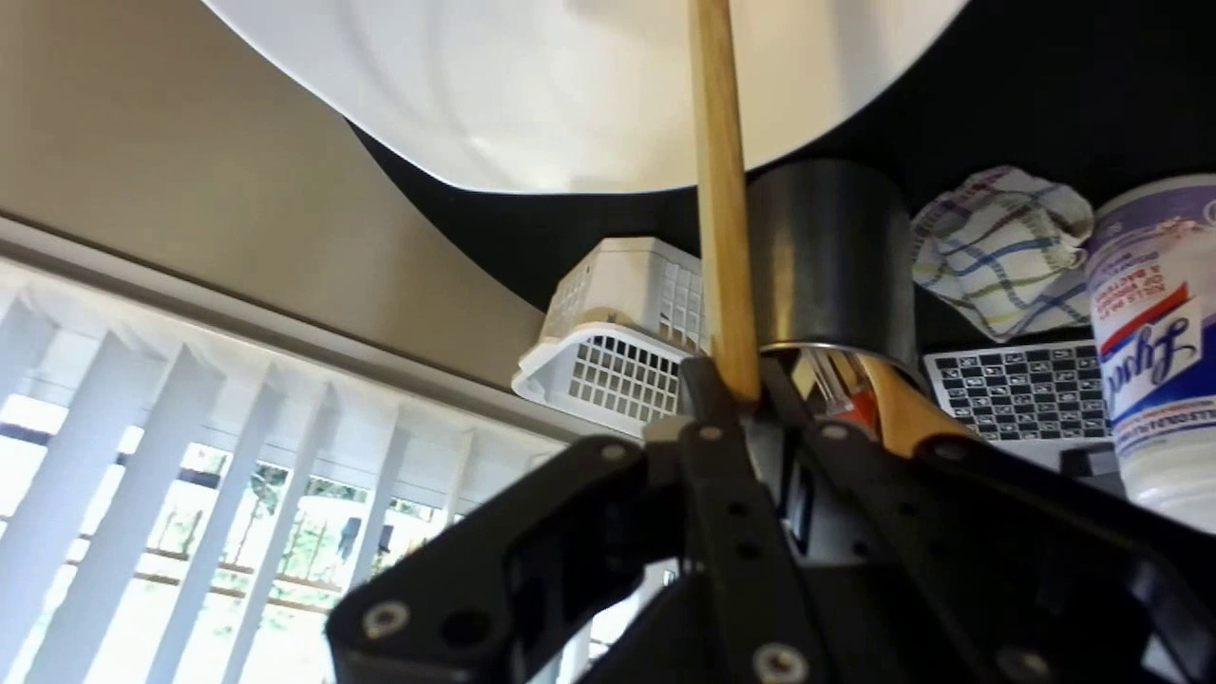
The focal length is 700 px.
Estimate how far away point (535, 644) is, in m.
0.101
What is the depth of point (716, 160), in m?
0.166
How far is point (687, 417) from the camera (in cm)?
14.6
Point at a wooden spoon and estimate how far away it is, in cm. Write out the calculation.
Location: (720, 172)
Endpoints: (698, 203), (746, 200)
Apparent size = √((746 - 698)² + (203 - 200)²) = 48 px
Real size ≈ 1.1 cm
Distance from the camera = focal length × real size / apparent size = 700 × 1.1 / 48 = 16.0 cm
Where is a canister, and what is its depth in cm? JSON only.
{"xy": [1155, 352], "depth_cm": 42.0}
